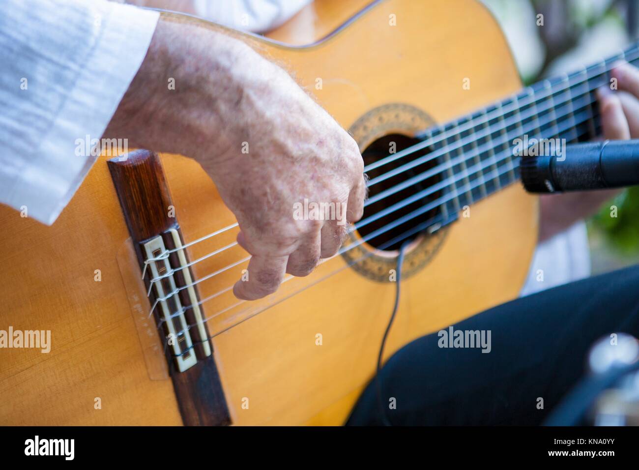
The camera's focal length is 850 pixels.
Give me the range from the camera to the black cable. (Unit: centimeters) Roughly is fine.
60 centimeters
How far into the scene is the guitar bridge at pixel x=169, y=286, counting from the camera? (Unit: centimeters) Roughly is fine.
49 centimeters
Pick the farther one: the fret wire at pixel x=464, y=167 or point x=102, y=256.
the fret wire at pixel x=464, y=167
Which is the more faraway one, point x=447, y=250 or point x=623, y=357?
point x=447, y=250
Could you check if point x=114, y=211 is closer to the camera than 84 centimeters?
yep
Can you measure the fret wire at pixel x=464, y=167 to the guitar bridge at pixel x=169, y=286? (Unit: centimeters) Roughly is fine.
25 centimeters
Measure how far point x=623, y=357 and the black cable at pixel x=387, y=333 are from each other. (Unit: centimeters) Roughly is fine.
26 centimeters
